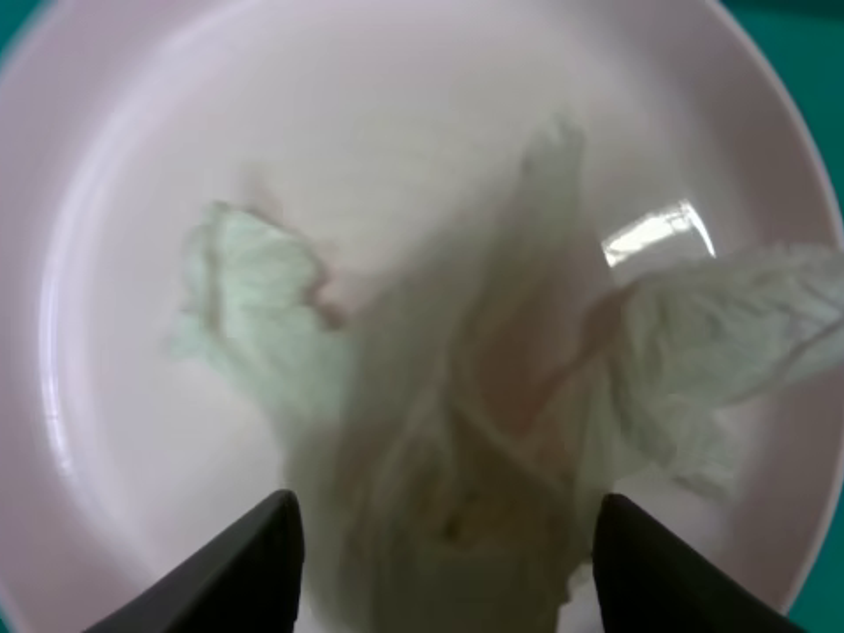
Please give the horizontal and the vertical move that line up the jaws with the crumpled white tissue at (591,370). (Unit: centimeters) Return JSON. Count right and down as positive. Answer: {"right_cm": 2.8, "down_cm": -1.5}
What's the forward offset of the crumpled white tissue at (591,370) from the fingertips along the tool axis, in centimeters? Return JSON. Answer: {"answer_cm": 2.5}
